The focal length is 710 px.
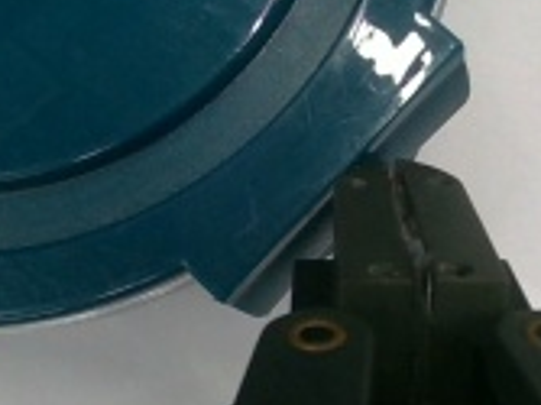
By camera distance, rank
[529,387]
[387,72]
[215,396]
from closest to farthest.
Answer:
[529,387]
[387,72]
[215,396]

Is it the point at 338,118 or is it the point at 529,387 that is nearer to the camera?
the point at 529,387

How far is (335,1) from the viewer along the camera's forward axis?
0.308 feet

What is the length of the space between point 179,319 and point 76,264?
0.077m

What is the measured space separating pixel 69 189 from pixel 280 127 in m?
0.029

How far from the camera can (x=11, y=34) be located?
9.9cm

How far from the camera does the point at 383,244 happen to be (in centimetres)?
8.3

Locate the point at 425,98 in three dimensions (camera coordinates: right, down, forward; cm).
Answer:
(2.1, -1.4, 9.3)

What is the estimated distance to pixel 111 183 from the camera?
96mm

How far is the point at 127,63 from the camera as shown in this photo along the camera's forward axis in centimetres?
9.6

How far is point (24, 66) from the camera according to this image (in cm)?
9.8

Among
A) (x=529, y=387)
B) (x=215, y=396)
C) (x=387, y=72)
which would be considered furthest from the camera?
(x=215, y=396)

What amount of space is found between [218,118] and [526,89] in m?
0.100

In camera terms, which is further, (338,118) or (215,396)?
(215,396)

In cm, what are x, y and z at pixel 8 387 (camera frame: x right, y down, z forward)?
(-6.1, 4.4, 17.4)

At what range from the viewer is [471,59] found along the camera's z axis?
169 millimetres

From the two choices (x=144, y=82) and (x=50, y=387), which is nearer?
(x=144, y=82)

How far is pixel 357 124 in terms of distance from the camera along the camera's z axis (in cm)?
9.2

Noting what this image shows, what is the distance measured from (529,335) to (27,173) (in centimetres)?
6.6

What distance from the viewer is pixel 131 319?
0.563 feet

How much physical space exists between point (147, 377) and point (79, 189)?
3.30 inches

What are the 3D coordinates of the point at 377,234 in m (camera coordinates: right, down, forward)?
(0.013, 0.004, 0.085)

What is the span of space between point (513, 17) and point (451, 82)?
8.7 centimetres
